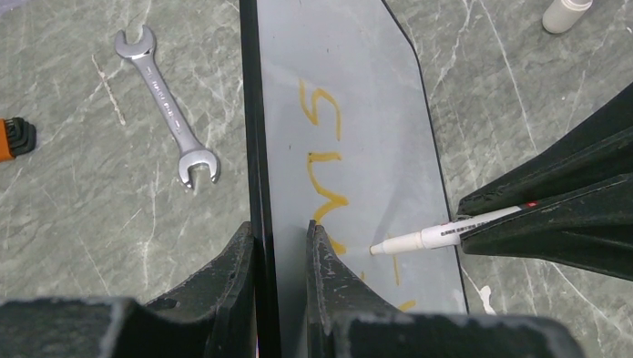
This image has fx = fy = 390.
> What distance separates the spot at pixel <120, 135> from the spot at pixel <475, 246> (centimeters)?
Best guess: 40 centimeters.
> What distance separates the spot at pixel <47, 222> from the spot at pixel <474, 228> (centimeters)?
Best guess: 42 centimeters.
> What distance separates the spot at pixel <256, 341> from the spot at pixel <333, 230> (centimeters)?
Best guess: 7 centimeters.
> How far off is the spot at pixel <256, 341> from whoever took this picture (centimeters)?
Close to 11 centimeters.
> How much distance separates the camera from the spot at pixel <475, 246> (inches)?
Maybe 6 inches.
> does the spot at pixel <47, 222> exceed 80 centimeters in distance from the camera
no
